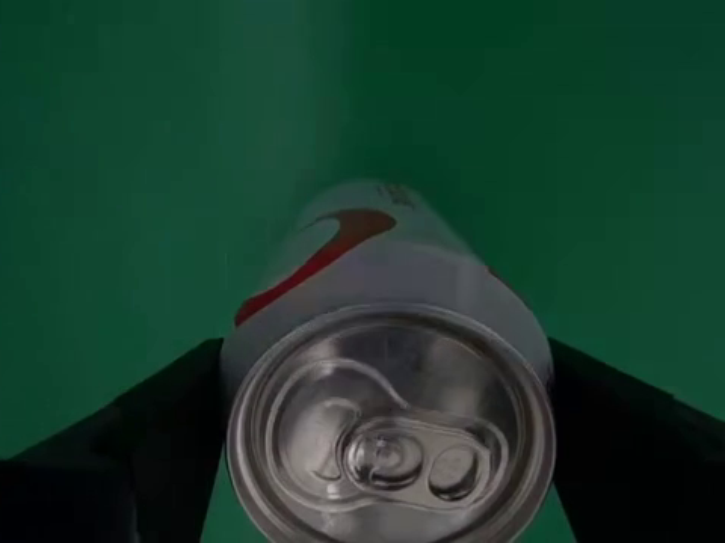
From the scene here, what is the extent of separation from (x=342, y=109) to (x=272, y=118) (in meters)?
0.027

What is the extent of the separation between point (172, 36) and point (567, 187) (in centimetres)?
15.9

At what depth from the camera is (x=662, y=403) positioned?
0.077 m

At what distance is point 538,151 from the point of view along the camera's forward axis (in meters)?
0.189

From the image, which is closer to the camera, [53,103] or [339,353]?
[339,353]

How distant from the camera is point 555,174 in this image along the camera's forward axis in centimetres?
19.1

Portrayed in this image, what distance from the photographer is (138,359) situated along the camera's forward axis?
202 millimetres

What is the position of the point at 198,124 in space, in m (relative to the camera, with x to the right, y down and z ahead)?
(-0.064, -0.057, 0.187)

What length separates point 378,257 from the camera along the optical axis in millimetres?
87

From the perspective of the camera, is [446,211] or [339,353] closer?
[339,353]

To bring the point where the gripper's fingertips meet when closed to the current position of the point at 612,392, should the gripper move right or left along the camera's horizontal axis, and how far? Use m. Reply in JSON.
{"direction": "right", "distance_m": 0.037}

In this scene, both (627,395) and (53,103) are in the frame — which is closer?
(627,395)

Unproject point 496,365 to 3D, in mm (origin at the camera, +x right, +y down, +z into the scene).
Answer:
(22, 16, 83)

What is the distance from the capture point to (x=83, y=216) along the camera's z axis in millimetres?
193

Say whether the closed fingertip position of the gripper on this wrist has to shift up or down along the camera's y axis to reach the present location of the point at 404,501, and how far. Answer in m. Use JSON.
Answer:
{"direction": "down", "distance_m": 0.021}

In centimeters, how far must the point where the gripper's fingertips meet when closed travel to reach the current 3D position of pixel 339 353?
2.9

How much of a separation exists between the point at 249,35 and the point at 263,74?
0.59 inches

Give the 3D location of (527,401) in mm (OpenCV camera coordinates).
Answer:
(27, 22, 84)

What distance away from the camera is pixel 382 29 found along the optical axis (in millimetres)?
182

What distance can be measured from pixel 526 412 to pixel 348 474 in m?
0.032

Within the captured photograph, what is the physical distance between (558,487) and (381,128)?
0.136m

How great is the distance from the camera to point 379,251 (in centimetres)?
8.9

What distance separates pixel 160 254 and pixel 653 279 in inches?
7.60

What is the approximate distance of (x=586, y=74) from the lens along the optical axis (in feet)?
0.606

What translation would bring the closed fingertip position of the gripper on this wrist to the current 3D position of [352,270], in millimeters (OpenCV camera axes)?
(-3, -20, -24)
